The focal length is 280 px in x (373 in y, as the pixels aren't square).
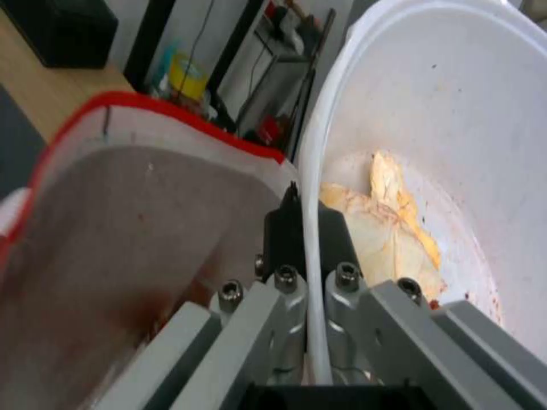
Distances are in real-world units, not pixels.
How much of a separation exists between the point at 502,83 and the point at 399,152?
71mm

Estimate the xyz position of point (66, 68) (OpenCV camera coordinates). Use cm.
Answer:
(-40.1, -19.5, 53.2)

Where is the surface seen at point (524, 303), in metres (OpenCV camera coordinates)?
(0.185, 0.056, 0.203)

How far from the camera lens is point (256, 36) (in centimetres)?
143.6

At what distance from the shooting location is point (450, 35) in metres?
0.173

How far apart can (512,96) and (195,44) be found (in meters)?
1.012

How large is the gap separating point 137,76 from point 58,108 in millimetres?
356

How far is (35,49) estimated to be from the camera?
1.611 ft

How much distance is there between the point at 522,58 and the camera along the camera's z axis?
17.6 centimetres

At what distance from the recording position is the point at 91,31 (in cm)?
52.8

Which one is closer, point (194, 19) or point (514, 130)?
point (514, 130)

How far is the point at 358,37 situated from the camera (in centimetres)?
13.1

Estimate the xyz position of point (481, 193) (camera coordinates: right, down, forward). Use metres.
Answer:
(0.161, -0.005, 0.212)

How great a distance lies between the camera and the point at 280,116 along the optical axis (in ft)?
7.838

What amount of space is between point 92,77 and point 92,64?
2.3 centimetres

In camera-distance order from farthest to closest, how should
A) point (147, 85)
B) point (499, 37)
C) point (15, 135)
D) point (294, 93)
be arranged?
point (294, 93) > point (147, 85) > point (15, 135) > point (499, 37)

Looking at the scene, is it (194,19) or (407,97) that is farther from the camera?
(194,19)

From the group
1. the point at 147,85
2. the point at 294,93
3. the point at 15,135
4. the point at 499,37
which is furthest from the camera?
the point at 294,93

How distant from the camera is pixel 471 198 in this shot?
216 mm

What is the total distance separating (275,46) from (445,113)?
1.481 meters

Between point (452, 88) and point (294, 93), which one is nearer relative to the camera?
point (452, 88)

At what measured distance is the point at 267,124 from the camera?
2.210 metres

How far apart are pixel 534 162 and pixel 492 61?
0.210 feet
